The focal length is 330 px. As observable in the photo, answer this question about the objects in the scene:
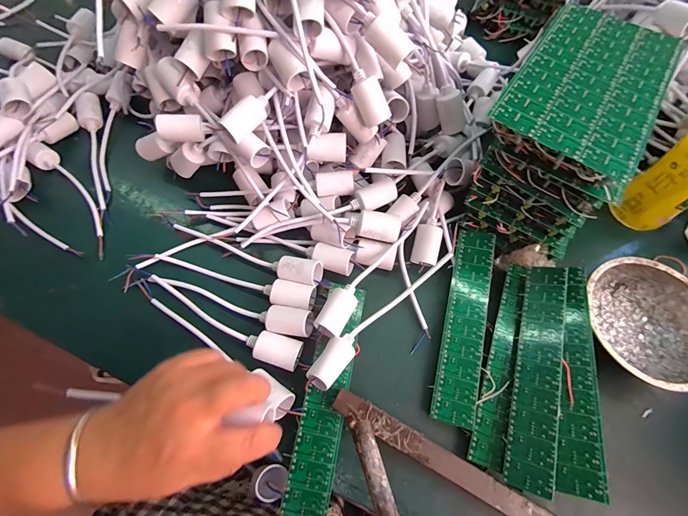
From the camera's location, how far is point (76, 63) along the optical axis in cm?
49.6

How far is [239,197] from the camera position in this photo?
1.321 feet

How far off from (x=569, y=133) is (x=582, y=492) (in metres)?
0.28

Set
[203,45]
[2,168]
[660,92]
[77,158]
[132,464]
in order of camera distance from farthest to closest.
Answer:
[77,158] → [2,168] → [203,45] → [660,92] → [132,464]

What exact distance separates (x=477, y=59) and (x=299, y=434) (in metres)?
0.57

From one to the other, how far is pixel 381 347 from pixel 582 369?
0.18m

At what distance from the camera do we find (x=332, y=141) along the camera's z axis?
1.180 feet

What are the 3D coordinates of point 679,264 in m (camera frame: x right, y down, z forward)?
(0.394, 0.008, 0.384)

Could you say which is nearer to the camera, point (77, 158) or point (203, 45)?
point (203, 45)

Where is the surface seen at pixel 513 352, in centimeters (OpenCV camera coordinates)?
(16.7, 9.3, 32.3)

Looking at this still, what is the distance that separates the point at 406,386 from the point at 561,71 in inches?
12.53

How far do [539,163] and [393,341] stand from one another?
0.22m

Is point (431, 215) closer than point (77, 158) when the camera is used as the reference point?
Yes

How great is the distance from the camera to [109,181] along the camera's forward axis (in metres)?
0.42

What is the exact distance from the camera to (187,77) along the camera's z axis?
344 mm

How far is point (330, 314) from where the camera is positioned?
313 mm

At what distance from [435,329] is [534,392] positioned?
0.10 meters

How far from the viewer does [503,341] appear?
13.05 inches

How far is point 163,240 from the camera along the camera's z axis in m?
0.39

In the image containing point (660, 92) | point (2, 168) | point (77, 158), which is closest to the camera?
point (660, 92)

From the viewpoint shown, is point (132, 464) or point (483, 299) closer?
point (132, 464)

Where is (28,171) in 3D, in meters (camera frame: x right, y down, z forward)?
(-0.400, -0.110, 0.414)

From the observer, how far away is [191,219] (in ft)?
1.31
